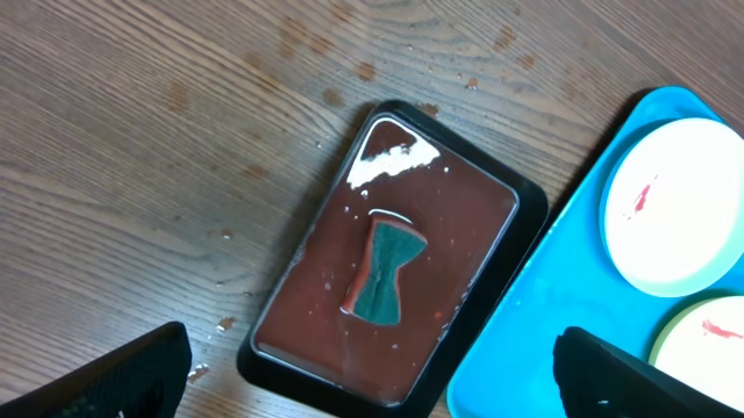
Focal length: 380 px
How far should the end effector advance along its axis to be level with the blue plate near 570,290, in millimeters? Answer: 253 mm
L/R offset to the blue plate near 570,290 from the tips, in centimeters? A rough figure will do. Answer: right 21 cm
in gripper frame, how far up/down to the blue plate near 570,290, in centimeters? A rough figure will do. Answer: down 18 cm
